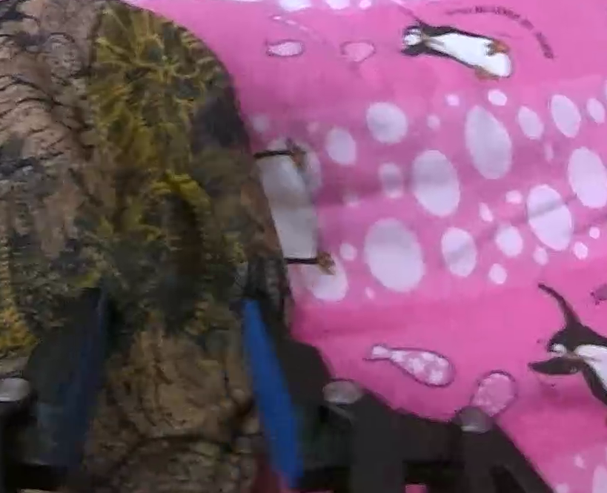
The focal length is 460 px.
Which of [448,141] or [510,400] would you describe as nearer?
[510,400]

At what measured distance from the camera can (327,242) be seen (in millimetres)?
146

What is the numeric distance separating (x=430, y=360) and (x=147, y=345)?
3.07 inches

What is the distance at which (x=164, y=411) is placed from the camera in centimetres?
10.1

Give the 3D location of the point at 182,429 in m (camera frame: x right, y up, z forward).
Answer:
(-0.026, -0.044, 0.099)

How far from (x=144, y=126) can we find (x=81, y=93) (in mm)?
25

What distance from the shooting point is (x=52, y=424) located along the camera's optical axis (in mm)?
66

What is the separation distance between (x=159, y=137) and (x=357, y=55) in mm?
79

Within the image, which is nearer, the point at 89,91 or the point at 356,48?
the point at 89,91

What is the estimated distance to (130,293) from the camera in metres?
0.11

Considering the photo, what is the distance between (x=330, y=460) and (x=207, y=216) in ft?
0.25

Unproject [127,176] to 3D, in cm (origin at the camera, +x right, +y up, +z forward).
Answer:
(-5.0, 2.0, 12.0)

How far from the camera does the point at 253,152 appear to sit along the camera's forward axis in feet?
0.47

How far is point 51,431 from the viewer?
65 mm

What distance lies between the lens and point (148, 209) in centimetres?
12.1

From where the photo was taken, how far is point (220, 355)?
0.11 metres

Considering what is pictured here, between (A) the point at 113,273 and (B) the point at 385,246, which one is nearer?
(A) the point at 113,273

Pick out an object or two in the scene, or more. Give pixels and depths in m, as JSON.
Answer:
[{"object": "blanket", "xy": [490, 164], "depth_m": 0.146}]
